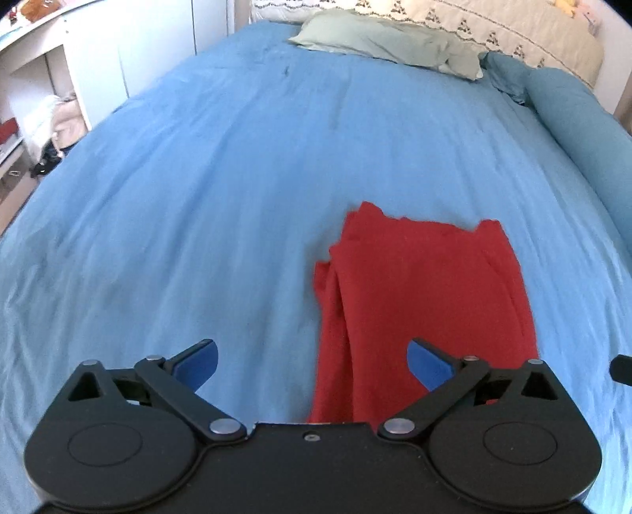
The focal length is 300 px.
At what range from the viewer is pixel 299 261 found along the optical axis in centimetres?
29.3

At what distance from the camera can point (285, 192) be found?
347 millimetres

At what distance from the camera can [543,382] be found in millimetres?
71

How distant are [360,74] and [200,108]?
44.2 centimetres

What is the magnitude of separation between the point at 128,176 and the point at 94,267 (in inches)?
6.10

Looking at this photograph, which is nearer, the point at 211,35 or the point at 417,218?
the point at 417,218

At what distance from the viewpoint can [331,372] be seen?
8.95 inches

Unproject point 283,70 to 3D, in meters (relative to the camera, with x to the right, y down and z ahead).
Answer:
(-0.079, -0.506, 0.593)

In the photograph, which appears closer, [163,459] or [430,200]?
[163,459]

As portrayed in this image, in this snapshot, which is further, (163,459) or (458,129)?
(458,129)

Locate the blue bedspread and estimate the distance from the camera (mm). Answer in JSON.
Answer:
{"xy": [197, 206], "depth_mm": 321}

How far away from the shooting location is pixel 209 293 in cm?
26.2

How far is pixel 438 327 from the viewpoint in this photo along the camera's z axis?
9.86 inches

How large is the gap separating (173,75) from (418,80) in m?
0.666

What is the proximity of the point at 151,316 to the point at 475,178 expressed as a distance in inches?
19.54

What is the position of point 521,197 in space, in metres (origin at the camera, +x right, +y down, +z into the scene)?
(0.366, -0.140, 0.414)

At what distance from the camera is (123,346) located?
221 millimetres

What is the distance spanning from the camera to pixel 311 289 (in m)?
0.277
